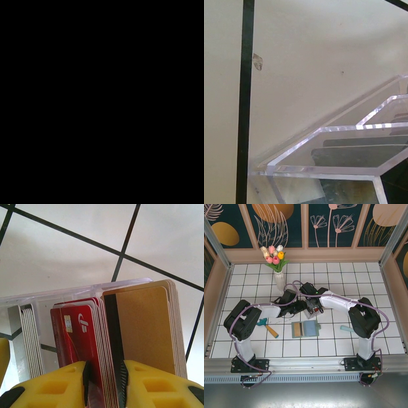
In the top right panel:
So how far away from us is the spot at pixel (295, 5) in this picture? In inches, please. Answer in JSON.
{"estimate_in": 4.1}
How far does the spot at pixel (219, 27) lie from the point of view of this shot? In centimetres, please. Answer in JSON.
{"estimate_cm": 8.9}
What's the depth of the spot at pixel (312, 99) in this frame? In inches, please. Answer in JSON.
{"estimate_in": 4.3}
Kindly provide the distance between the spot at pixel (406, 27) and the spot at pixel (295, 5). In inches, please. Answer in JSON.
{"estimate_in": 2.9}
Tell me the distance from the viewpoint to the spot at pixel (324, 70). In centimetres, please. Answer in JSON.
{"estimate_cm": 11.3}
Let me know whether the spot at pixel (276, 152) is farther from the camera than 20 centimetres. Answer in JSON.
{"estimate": false}
